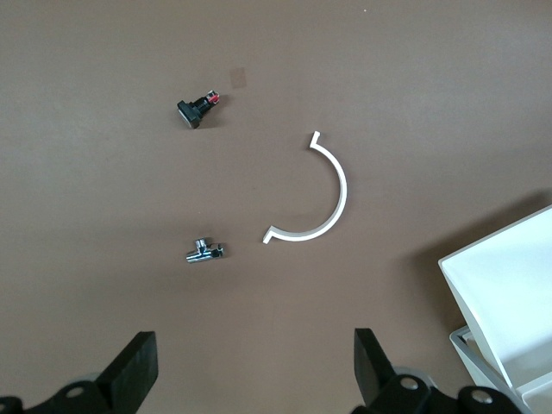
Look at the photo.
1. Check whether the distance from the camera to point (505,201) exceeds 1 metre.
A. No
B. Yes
A
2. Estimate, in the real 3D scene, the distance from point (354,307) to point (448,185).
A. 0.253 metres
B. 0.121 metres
A
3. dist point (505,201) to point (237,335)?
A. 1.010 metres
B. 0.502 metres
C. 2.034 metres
B
